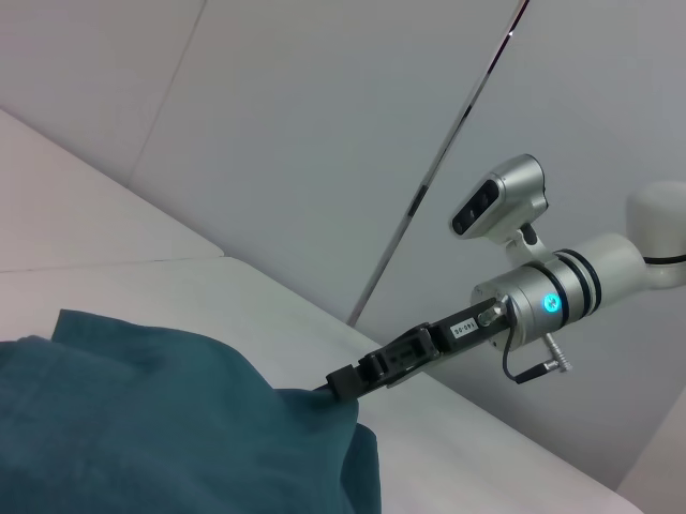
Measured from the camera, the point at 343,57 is 832 mm away.
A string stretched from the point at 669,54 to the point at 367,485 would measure 580 mm.
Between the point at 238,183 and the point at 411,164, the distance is 240 mm.
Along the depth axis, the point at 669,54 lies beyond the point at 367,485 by 271 mm.
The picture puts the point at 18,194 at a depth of 697 mm.
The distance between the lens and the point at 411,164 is 817 mm.
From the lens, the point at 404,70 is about 810 mm away.
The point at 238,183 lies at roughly 893 mm from the camera.
